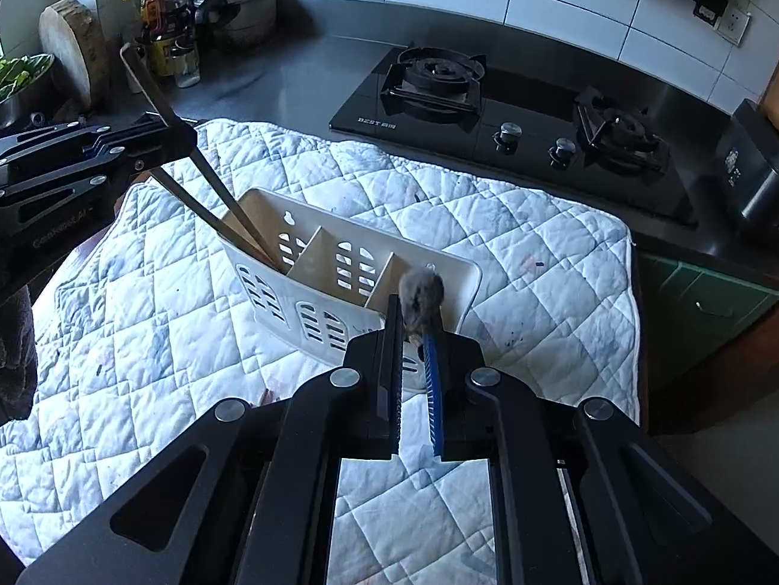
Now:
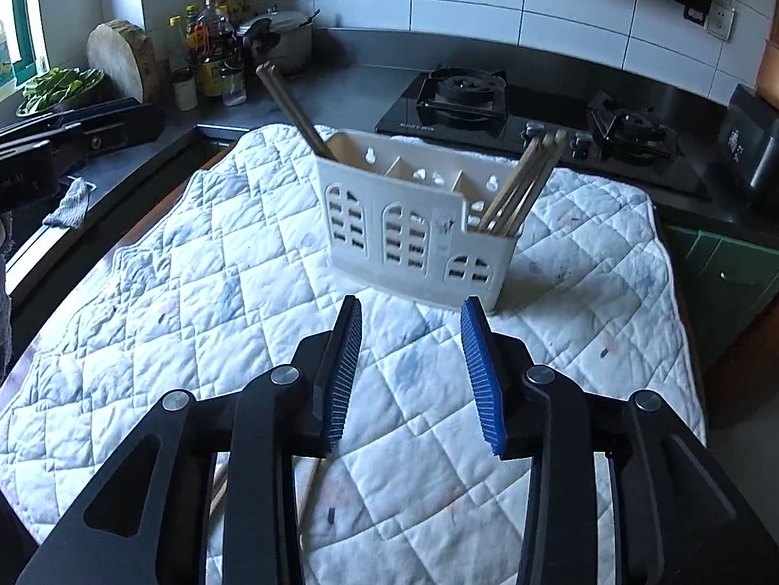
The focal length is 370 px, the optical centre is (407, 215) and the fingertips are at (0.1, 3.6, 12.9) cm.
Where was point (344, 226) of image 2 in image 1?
[261, 298]
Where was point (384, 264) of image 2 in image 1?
[307, 339]
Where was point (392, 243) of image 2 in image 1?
[311, 328]
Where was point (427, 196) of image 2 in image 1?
[339, 306]
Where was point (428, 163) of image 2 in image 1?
[354, 237]
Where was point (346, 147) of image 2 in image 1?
[262, 208]
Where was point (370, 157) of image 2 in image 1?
[288, 219]
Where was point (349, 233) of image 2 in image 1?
[267, 305]
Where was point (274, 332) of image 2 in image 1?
[201, 398]
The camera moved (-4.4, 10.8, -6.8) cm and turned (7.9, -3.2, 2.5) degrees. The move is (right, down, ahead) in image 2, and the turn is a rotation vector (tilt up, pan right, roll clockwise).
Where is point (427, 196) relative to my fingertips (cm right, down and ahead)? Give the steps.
Same point in image 1: (339, 306)
Lens distortion: small
Without the rotation = (339, 306) rotated by (-7.9, 3.2, -2.5) degrees = (363, 364)
Disparity in y = 364 - 196 = 168 px
Pixels from centre = 364 - 215 = 149 px
Depth = (focal length * move down - pixels from centre * move ahead) / disparity = (370 * 10.8 - 149 * (-6.8)) / 168 = (3996 - (-1013.2)) / 168 = 5009.2 / 168 = 29.8 cm
Right of the camera = (x - centre x) * depth / focal length = (427 - 407) * 29.8 / 370 = 1.6 cm
Down from the camera = (y - centre y) * depth / focal length = (196 - 215) * 29.8 / 370 = -1.5 cm
Offset = (right, down, depth) - fingertips = (1.6, -1.5, 29.8) - (0.1, 3.6, 12.9) = (1.5, -5.1, 16.9) cm
Between the fingers? no
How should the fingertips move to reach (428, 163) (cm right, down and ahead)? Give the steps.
Same point in image 1: (354, 237)
Lens distortion: small
Without the rotation = (354, 237) rotated by (-7.9, 3.2, -2.5) degrees = (376, 291)
Disparity in y = 291 - 163 = 128 px
Pixels from centre = 291 - 215 = 76 px
Depth = (focal length * move down - pixels from centre * move ahead) / disparity = (370 * 10.8 - 76 * (-6.8)) / 128 = (3996 - (-516.8)) / 128 = 4512.8 / 128 = 35.3 cm
Right of the camera = (x - centre x) * depth / focal length = (428 - 407) * 35.3 / 370 = 2.0 cm
Down from the camera = (y - centre y) * depth / focal length = (163 - 215) * 35.3 / 370 = -5.0 cm
Offset = (right, down, depth) - fingertips = (2.0, -5.0, 35.3) - (0.1, 3.6, 12.9) = (1.9, -8.6, 22.4) cm
Between the fingers? no
